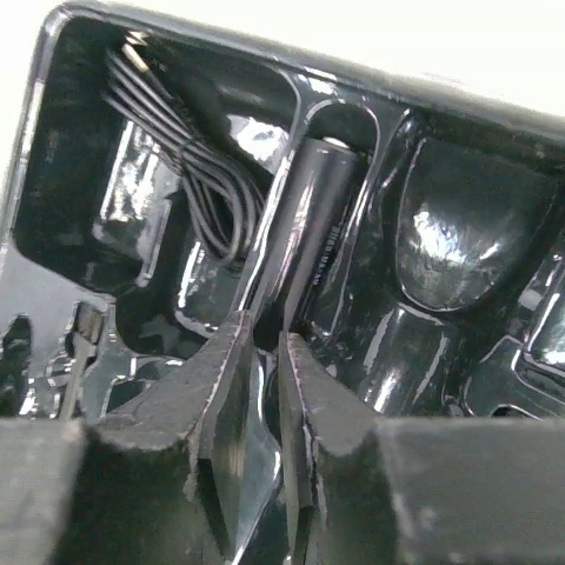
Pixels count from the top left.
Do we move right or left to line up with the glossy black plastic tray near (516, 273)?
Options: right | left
right
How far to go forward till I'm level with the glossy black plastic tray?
0.016 m
